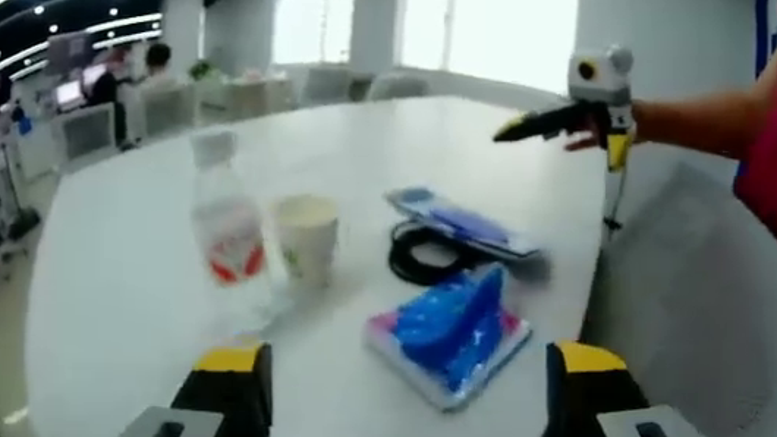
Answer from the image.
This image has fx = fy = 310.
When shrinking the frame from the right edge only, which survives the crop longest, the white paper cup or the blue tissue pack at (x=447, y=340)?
the white paper cup
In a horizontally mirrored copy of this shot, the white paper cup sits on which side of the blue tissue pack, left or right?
right
